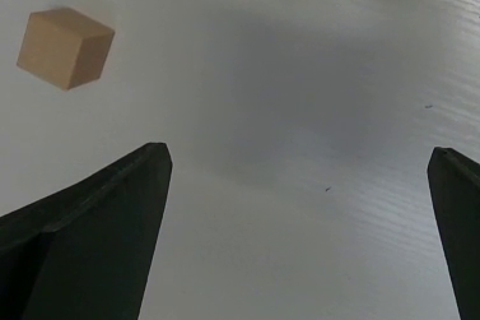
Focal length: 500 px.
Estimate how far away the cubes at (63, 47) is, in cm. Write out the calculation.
True span ≈ 4.1 cm
Opposite edges: (49, 83), (78, 11)
Span in the image = √((78 − 49)² + (83 − 11)²) = 78 px
Depth = focal length × true span ÷ span in the image = 500 × 4.1 ÷ 78 = 26.3 cm
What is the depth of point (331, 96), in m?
0.25
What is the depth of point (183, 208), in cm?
28.1
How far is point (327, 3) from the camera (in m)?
0.24
